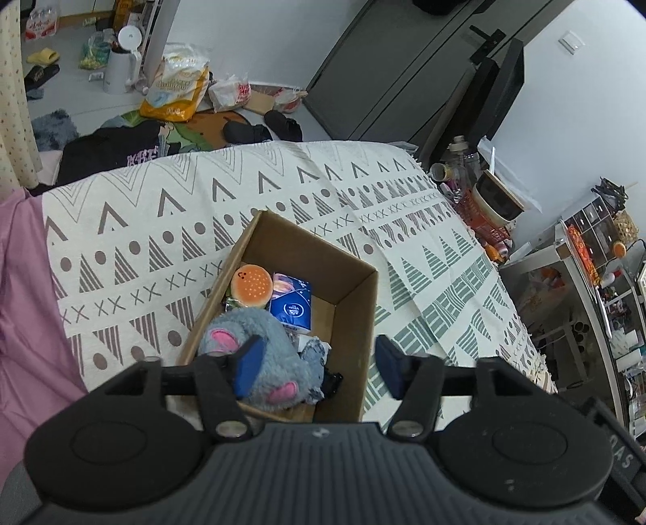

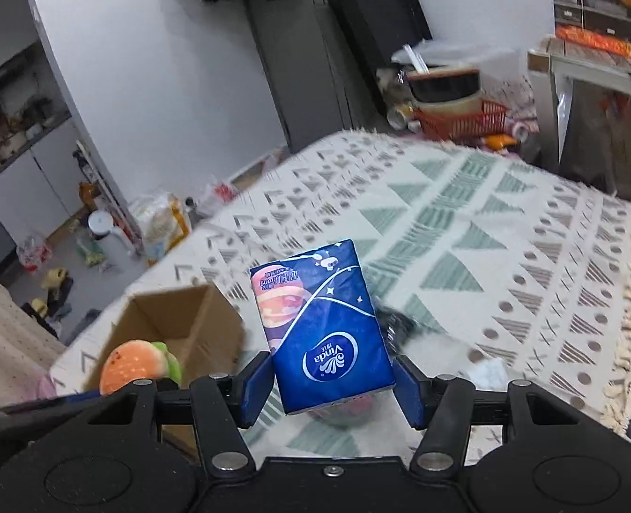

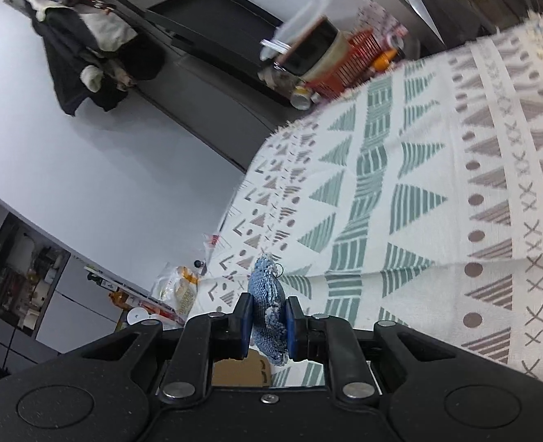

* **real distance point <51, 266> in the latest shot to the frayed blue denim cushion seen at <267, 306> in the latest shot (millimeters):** 2715
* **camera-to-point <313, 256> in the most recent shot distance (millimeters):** 440
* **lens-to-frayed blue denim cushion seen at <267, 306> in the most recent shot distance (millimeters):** 133
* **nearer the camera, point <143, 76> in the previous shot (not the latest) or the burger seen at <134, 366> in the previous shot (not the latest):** burger seen at <134, 366> in the previous shot (not the latest)
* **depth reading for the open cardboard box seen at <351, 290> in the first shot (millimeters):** 379
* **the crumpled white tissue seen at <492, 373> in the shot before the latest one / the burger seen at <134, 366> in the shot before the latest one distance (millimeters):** 295
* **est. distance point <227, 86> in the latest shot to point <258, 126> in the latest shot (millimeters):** 715
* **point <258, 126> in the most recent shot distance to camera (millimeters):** 1521
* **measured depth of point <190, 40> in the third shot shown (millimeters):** 726
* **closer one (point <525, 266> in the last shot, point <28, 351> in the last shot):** point <525, 266> in the last shot
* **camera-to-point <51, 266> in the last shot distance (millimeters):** 2080
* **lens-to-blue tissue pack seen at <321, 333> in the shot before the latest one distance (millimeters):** 133
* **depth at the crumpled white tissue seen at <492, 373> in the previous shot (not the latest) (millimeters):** 284
